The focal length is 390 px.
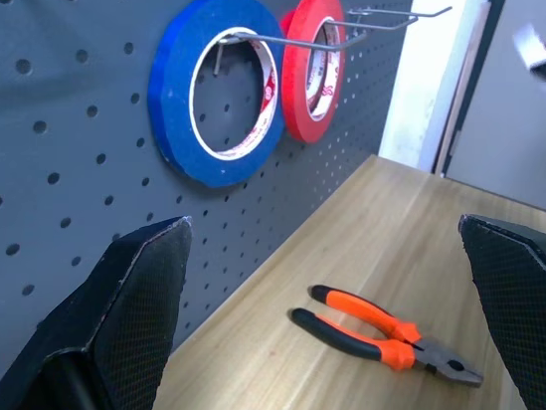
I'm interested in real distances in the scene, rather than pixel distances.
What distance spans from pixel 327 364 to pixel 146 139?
0.226 metres

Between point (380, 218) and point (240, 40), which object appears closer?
point (240, 40)

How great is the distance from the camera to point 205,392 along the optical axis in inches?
11.60

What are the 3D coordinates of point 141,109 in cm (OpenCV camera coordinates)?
(-7.0, -5.1, 21.1)

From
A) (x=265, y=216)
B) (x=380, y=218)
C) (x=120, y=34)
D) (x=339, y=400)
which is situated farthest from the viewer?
(x=380, y=218)

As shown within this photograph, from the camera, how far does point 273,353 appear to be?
326mm

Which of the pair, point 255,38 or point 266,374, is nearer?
point 255,38

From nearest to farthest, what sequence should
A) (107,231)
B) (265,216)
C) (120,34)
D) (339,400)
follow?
(120,34), (107,231), (339,400), (265,216)

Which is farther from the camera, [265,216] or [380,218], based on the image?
[380,218]

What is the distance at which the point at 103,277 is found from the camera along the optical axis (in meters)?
0.069

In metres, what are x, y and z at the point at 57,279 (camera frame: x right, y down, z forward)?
(-0.115, 0.040, 0.213)

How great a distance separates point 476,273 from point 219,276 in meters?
0.278

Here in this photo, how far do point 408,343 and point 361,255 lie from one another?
12.5cm

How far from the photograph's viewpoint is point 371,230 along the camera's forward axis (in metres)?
0.472

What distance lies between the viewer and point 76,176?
19.7 centimetres

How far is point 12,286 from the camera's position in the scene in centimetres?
19.3

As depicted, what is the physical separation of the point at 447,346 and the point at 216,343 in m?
0.202

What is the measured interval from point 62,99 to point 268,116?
5.79 inches

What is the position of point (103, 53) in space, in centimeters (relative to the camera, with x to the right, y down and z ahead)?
(-7.9, -7.1, 18.3)

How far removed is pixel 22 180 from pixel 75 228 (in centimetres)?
4.1

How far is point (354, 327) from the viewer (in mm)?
350

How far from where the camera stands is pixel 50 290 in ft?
0.696

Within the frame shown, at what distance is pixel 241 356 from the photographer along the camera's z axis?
1.056ft
